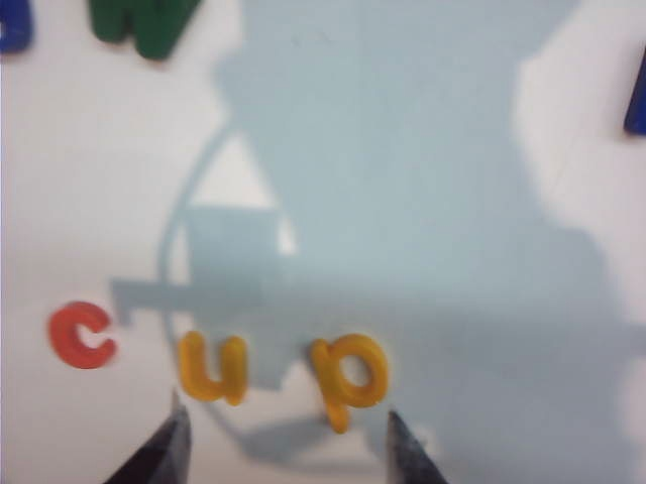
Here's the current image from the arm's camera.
Prompt: How far does the yellow letter near x=339, y=392 sit from the gripper fingertips?
Response: 5.6 cm

Prompt: does the gripper's pointing line pass within 4 cm of the green zigzag letter near x=155, y=20
Write 1 for yes and 0 for no.
Response: 0

Prompt: What is the forward (approach-axis) distance from the jaw tips to the green zigzag letter near x=155, y=20?
Response: 7.0 cm

